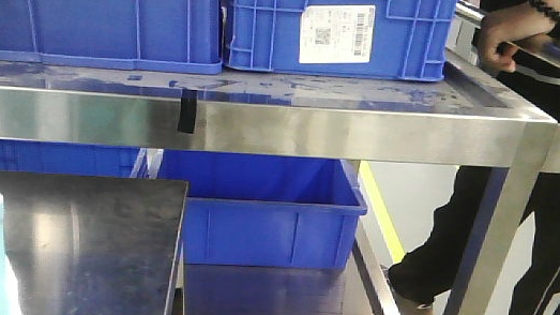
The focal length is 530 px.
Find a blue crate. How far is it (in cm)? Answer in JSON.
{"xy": [280, 31], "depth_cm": 71.7}
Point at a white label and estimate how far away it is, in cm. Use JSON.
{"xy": [337, 33], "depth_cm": 72.1}
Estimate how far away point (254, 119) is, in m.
0.574
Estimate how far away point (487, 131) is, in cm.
58.9
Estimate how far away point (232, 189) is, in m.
1.415
